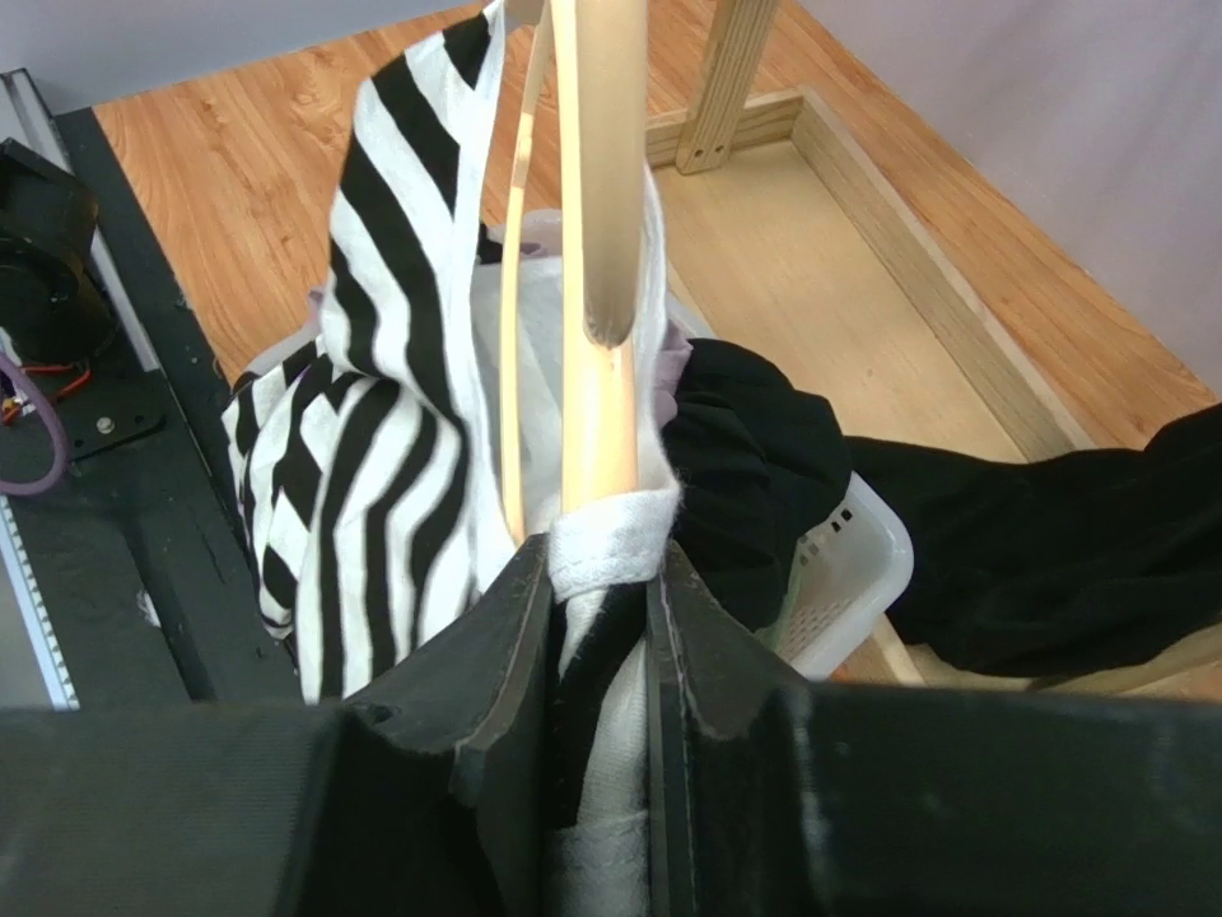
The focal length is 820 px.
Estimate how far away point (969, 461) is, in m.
0.596
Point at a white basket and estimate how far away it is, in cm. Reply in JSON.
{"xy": [853, 555], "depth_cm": 47.8}
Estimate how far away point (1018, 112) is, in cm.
73.6
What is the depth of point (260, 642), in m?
0.510
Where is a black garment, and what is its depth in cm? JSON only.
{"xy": [751, 434], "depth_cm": 49.4}
